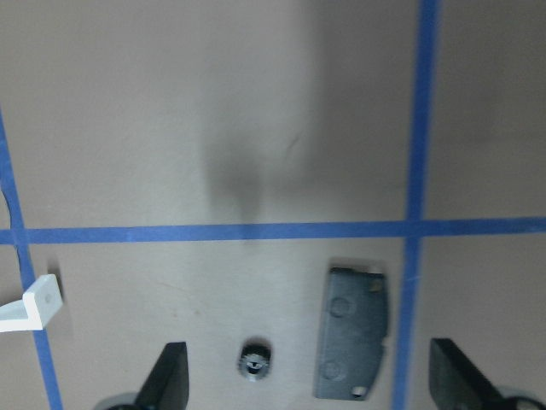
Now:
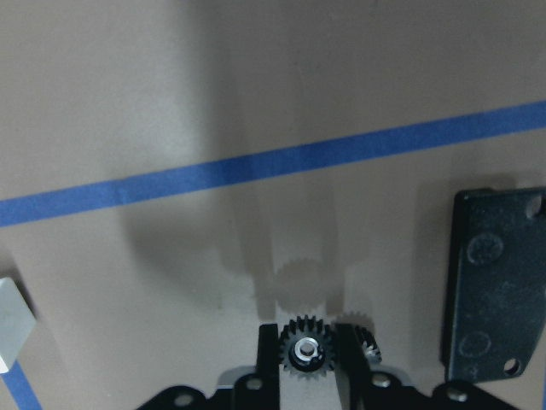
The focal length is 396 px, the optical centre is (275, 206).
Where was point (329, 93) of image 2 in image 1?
[256, 198]
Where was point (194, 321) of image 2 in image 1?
[159, 322]
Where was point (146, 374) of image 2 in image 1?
[123, 352]
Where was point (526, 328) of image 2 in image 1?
[371, 366]
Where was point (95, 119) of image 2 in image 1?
[121, 192]
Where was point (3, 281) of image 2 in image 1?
[50, 275]
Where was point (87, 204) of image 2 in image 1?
[108, 238]
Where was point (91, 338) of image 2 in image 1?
[93, 321]
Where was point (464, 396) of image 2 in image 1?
on the gripper
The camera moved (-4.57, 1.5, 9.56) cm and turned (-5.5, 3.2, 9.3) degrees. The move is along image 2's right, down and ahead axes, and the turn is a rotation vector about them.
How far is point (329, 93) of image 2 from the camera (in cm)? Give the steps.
In image 1: (256, 198)
Lens distortion: small
Corrected for the turn = (256, 198) rotated by (5.5, -3.2, -9.3) degrees = (229, 165)
Shift in x = 229 - 329 = -100 px
Pixels from centre = 229 - 275 = -46 px
Depth = (focal length × move right - pixels from centre × move ahead) / shift = (396 × (-4.57) - (-46) × 9.56) / (-100) = (-1809.72 - (-439.76)) / (-100) = -1369.96 / (-100) = 13.7 cm
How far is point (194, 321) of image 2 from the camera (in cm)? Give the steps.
In image 1: (159, 322)
Lens distortion: small
Corrected for the turn = (159, 322) rotated by (5.5, -3.2, -9.3) degrees = (155, 302)
Shift in x = 155 - 194 = -39 px
Pixels from centre = 155 - 275 = -120 px
Depth = (focal length × move right - pixels from centre × move ahead) / shift = (396 × (-4.57) - (-120) × 9.56) / (-39) = (-1809.72 - (-1147.2)) / (-39) = -662.52 / (-39) = 17.0 cm
